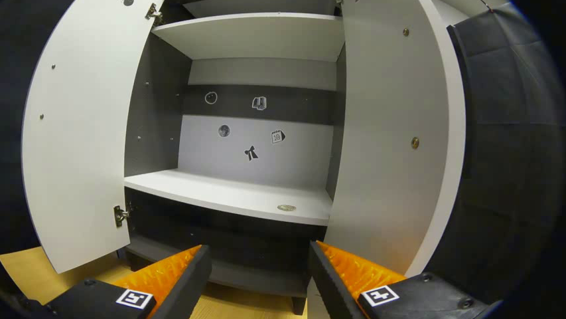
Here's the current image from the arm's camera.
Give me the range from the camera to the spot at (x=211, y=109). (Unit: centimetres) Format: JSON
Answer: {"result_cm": 61.5}
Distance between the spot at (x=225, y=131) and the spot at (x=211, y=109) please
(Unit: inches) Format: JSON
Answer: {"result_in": 3.8}
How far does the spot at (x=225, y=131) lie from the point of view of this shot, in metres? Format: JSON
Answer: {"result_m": 0.617}
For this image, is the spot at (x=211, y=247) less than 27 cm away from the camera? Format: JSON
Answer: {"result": false}
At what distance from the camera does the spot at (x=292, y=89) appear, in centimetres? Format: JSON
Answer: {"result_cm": 59.0}
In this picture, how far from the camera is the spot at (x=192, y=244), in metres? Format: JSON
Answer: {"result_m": 0.538}
